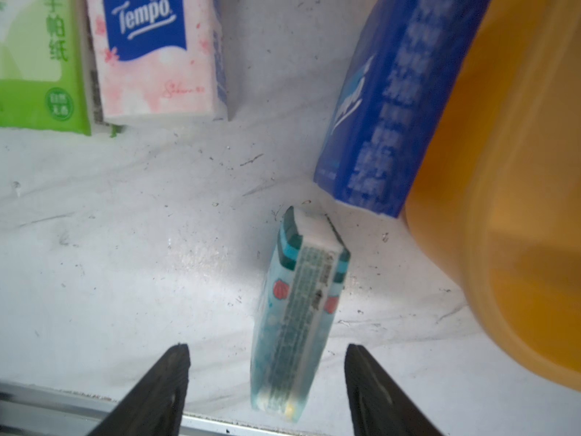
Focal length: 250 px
1. If this shot were displayed mirrored, like a selfie preview, is the green packet at (24, 57) on the right or left of the blue pack at (416, 37)?
right
2. Suppose a toy car drives from the blue pack at (416, 37) straight to the photo's right side. Does it have to cross the middle of the photo?
no
3. From the camera's view, which way, right or left, would the gripper need to slide to meet the green packet at (24, 57)?
left
